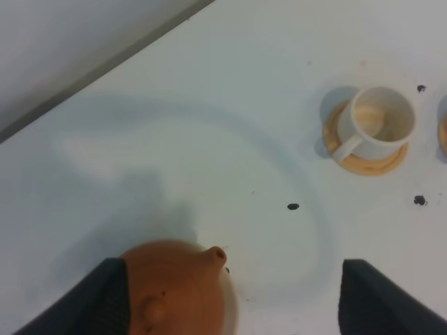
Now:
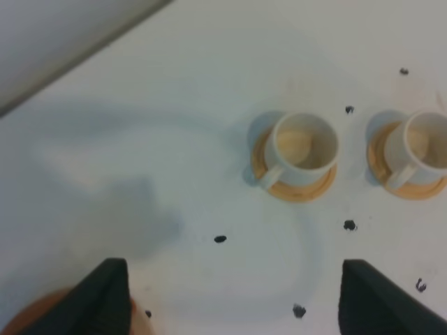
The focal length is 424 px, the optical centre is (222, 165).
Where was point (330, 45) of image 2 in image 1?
[402, 24]
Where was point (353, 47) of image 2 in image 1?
[425, 28]
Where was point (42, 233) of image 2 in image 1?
[128, 192]
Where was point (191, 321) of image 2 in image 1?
[266, 280]
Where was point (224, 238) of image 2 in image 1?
[297, 205]
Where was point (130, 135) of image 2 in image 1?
[208, 105]
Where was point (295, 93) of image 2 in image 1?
[368, 71]
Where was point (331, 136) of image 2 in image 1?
[407, 111]
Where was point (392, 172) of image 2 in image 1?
out of view
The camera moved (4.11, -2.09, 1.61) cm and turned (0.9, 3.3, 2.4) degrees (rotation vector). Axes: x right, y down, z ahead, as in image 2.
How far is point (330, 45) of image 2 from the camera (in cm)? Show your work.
Same point in image 1: (402, 24)
Lens distortion: small
Corrected for the turn = (402, 24) rotated by (-0.9, -3.3, -2.4) degrees = (367, 28)
Disparity in x = 367 - 330 = 37 px
Pixels from centre = 367 - 222 = 145 px
Depth = (focal length · move right - pixels from centre · move ahead) / disparity = (424 · 4.11 - 145 · 1.61) / 37 = (1742.64 - 233.45) / 37 = 1509.19 / 37 = 40.8 cm
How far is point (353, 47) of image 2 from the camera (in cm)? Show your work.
Same point in image 1: (425, 28)
Lens distortion: small
Corrected for the turn = (425, 28) rotated by (-0.9, -3.3, -2.4) degrees = (389, 31)
Disparity in x = 389 - 353 = 36 px
Pixels from centre = 389 - 222 = 167 px
Depth = (focal length · move right - pixels from centre · move ahead) / disparity = (424 · 4.11 - 167 · 1.61) / 36 = (1742.64 - 268.87) / 36 = 1473.77 / 36 = 40.9 cm
